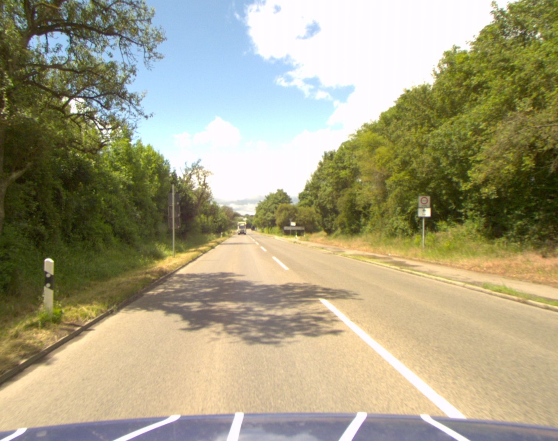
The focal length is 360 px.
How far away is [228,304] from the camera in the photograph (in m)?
7.87

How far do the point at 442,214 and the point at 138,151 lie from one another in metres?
19.1

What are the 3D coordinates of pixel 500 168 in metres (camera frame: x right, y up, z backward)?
(6.74, 1.59, -12.13)

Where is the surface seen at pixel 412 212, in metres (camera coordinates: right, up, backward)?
(7.99, 0.45, -23.24)

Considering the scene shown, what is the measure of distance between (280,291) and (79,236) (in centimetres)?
1011

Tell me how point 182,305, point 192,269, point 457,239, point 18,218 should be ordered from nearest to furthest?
1. point 182,305
2. point 18,218
3. point 192,269
4. point 457,239

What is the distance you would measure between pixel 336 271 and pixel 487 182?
21.4 ft

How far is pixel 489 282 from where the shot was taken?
1148 cm

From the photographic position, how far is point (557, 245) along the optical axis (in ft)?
41.0

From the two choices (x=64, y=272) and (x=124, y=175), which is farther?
(x=124, y=175)

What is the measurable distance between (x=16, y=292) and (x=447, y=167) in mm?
18958

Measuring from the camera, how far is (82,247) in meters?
14.3

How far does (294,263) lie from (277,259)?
207cm

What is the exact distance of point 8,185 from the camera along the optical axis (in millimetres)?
7840

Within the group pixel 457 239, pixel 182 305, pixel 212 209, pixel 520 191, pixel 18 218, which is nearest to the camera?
pixel 182 305

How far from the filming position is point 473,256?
15.1 meters

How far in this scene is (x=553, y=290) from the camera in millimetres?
10059

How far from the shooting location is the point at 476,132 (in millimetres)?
14224

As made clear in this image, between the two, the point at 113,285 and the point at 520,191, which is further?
the point at 520,191

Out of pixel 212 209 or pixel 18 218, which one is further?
pixel 212 209

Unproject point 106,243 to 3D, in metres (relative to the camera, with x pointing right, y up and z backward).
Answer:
(-8.25, -1.11, -16.45)

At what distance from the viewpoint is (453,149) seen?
15.5 meters

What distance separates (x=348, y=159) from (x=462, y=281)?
23.0 metres
